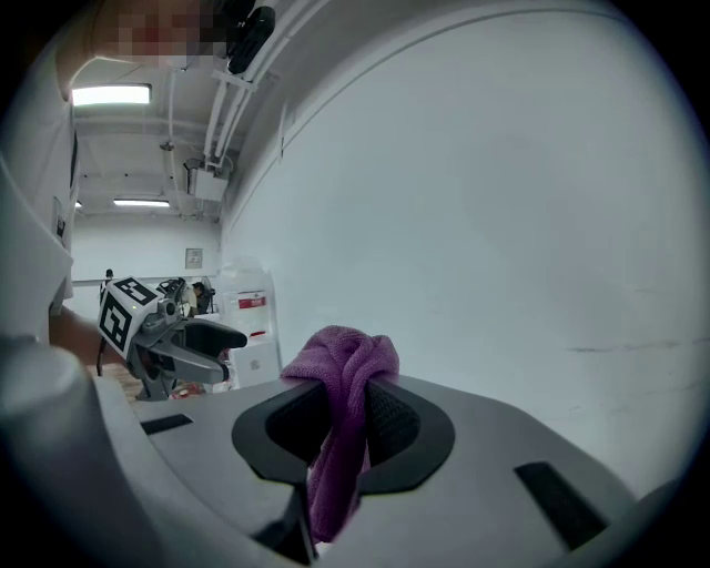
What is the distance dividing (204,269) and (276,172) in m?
3.78

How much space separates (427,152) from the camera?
35.6cm

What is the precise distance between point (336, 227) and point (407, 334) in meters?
0.43

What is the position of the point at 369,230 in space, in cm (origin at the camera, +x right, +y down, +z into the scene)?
(4.6, -15.9, 49.5)

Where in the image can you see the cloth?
[342,427]

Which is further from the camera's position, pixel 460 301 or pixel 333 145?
pixel 333 145

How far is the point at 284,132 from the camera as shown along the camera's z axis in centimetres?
93.3

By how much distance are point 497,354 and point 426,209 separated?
371mm

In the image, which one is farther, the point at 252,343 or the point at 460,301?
the point at 252,343

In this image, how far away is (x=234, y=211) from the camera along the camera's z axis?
2.03m

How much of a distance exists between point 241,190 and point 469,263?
2555 mm

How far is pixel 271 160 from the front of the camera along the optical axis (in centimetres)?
107.7

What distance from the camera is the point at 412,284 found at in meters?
0.42

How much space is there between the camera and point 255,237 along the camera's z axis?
1.25 meters

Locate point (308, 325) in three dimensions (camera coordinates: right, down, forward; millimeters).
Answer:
(-208, 196, 732)

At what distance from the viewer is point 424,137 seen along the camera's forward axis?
354mm

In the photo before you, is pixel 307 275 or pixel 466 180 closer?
pixel 466 180

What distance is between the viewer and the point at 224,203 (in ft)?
9.52
